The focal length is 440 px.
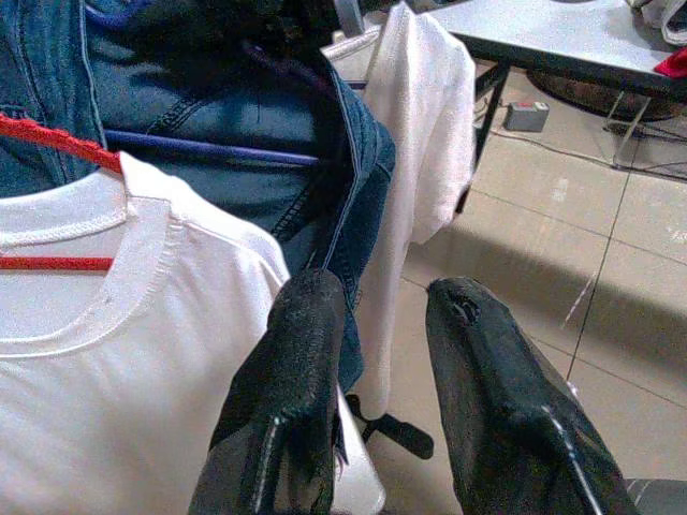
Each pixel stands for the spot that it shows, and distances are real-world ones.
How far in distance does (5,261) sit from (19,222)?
23 mm

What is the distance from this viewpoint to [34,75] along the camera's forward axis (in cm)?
20.2

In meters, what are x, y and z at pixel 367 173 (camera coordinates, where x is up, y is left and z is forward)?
(0.053, -0.012, 0.274)

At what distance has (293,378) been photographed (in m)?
0.064

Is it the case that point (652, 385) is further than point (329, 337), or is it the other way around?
point (652, 385)

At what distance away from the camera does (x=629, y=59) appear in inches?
20.05

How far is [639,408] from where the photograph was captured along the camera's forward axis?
39.44 inches

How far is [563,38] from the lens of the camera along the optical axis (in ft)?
1.796

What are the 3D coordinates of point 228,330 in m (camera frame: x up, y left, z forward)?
(-0.038, 0.062, 0.226)

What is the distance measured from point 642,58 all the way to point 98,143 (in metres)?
0.584

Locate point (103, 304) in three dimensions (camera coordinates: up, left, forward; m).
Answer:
(-0.022, 0.115, 0.204)

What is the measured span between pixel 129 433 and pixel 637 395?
44.59 inches

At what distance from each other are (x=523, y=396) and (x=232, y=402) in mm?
43

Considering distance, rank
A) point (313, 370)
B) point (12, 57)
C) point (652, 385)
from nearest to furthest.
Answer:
point (313, 370)
point (12, 57)
point (652, 385)

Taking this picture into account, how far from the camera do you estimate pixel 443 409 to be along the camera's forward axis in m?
0.087

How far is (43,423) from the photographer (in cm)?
25.8

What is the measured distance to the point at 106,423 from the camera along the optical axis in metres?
0.260

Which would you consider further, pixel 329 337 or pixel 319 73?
pixel 319 73

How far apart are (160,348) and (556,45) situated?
1.848 ft

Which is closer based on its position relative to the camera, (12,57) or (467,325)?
(467,325)

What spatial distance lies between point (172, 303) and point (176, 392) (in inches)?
2.72

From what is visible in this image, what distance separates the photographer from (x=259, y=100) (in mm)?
248

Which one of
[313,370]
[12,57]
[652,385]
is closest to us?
[313,370]
